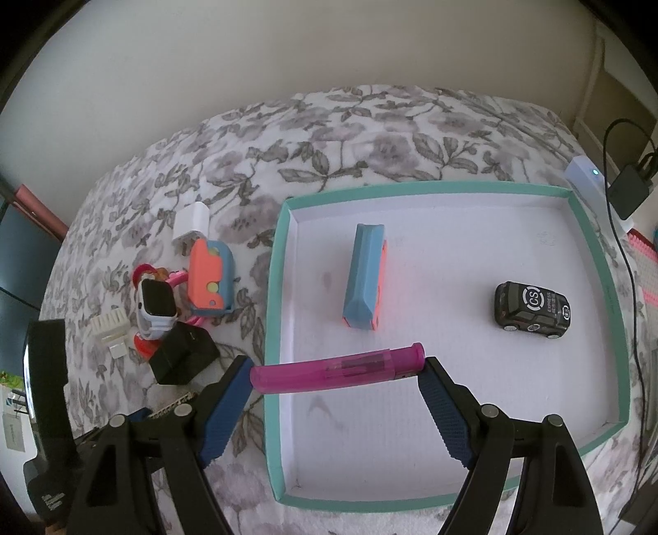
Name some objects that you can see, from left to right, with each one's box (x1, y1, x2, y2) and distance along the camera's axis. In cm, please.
1. white smartwatch: [137, 278, 178, 340], 16.1 cm
2. black cube: [148, 322, 220, 385], 16.2 cm
3. white plastic part: [172, 202, 210, 245], 22.8 cm
4. blue and orange toy: [188, 238, 234, 316], 19.6 cm
5. white tray: [265, 182, 629, 512], 14.6 cm
6. blue and orange toy: [343, 224, 387, 330], 14.5 cm
7. black toy car: [494, 281, 571, 339], 13.5 cm

